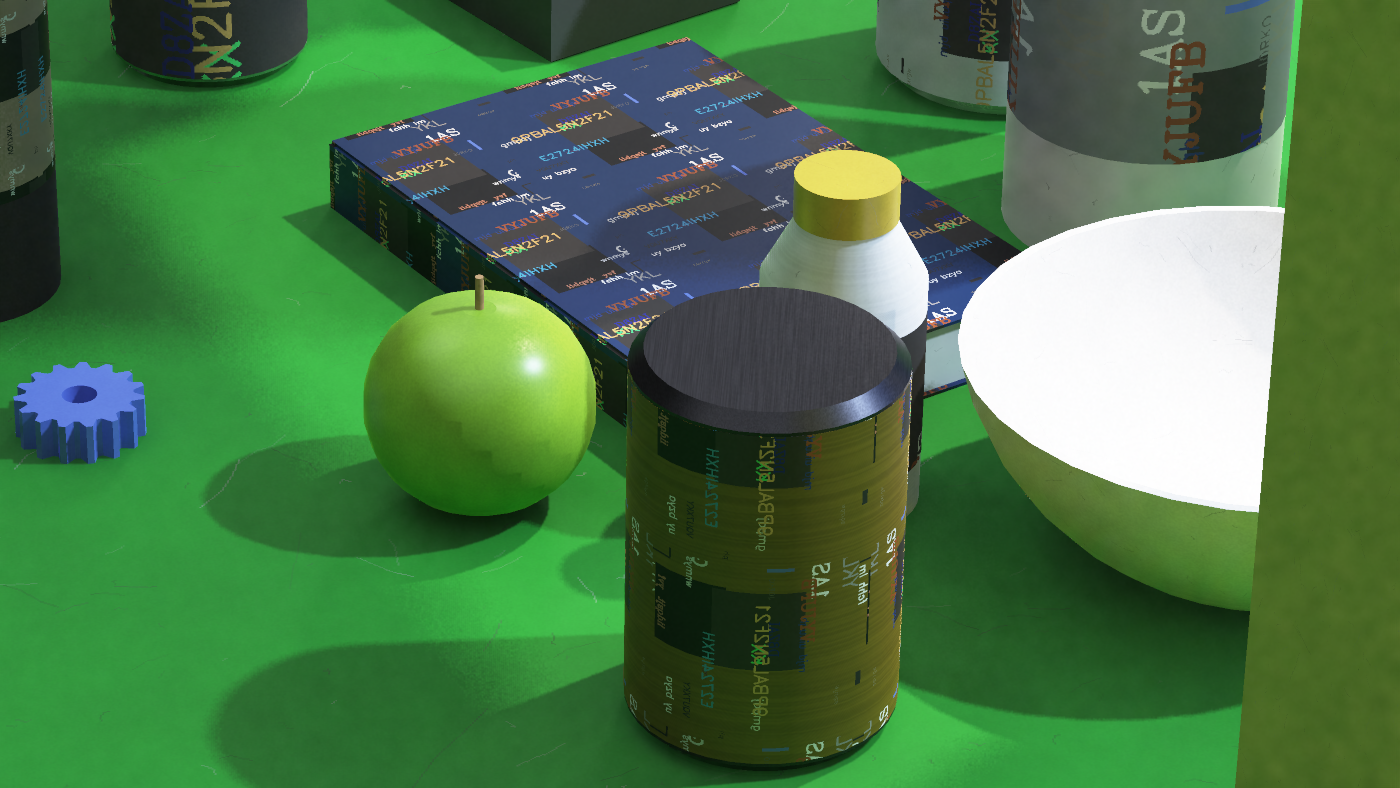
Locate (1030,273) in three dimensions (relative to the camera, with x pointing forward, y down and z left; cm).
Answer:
(145.0, -3.5, -9.6)

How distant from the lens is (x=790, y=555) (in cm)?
128.8

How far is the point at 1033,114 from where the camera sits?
156.0 centimetres

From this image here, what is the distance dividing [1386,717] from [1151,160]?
1.759ft

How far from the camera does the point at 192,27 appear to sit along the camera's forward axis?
1.653m

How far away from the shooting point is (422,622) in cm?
138.6

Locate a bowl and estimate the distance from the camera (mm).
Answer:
(1138,388), 1469 mm

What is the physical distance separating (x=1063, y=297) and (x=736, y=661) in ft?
0.682

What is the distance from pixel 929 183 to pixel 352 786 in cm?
38.5

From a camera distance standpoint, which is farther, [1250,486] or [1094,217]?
[1094,217]

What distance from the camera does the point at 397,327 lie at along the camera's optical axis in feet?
4.660

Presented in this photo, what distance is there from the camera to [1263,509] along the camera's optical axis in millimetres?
1101

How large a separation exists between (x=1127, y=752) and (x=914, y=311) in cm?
14.7

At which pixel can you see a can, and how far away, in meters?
(765, 526), 1.283 meters

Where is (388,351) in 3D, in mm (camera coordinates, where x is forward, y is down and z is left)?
(1414, -12, 88)

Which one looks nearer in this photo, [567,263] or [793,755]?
[793,755]

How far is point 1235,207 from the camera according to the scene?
1477mm

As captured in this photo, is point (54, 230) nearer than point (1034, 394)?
No

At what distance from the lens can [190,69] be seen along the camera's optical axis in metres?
1.661
